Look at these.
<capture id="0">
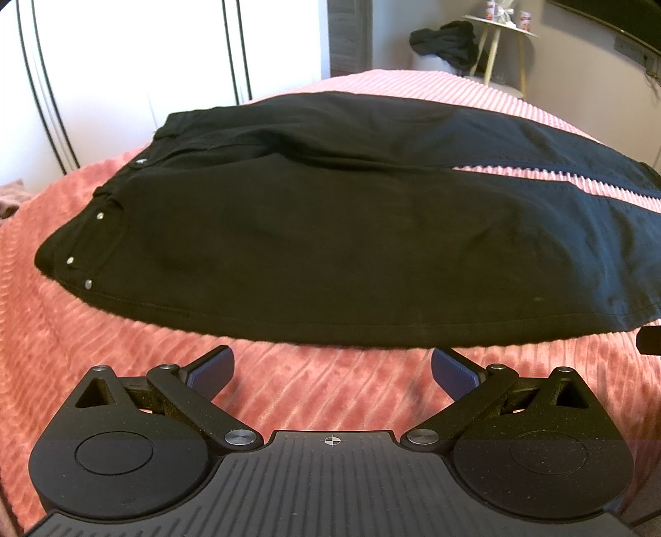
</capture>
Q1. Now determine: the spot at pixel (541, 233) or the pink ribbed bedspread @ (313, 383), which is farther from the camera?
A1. the spot at pixel (541, 233)

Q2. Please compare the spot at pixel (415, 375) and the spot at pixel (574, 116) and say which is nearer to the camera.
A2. the spot at pixel (415, 375)

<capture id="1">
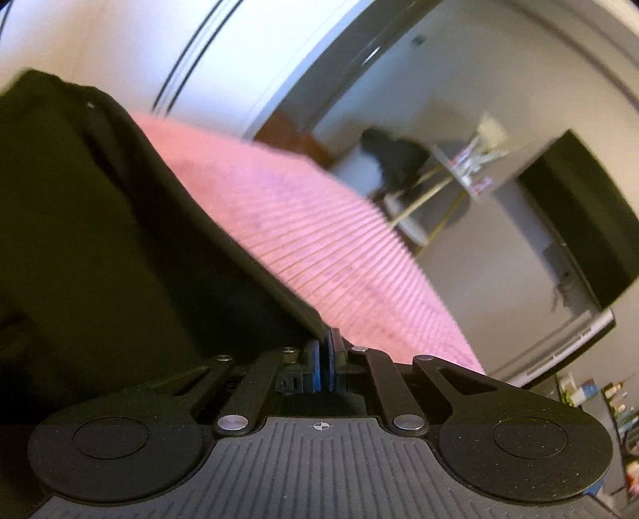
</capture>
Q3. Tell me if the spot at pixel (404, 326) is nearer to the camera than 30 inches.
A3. yes

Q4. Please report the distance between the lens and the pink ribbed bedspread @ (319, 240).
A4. 16.5 inches

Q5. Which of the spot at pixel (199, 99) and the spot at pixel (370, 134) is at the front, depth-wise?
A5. the spot at pixel (199, 99)

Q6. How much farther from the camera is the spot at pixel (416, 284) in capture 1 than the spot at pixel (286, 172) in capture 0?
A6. 9.9 inches

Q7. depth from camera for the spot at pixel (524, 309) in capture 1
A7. 59.3 inches

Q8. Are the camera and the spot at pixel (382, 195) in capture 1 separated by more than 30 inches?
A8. yes

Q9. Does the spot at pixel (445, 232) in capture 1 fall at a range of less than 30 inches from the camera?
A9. no

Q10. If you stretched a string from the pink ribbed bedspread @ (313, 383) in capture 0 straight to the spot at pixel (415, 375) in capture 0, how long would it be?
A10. 2.7 inches

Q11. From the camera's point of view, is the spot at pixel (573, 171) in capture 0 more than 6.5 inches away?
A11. yes

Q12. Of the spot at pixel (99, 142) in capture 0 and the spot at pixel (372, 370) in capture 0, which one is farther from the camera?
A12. the spot at pixel (99, 142) in capture 0

